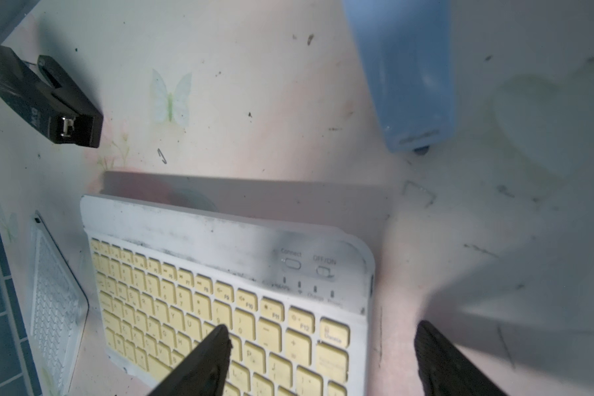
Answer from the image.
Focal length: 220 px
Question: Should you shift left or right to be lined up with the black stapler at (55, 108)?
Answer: Left

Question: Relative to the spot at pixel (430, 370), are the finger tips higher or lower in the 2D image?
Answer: Higher

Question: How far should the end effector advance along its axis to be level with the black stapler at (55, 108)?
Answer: Around 4.8 in

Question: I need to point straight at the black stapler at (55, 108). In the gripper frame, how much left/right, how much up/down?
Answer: Left: 8.0 in, up: 2.9 in

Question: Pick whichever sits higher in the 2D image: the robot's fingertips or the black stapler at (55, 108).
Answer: The black stapler at (55, 108)

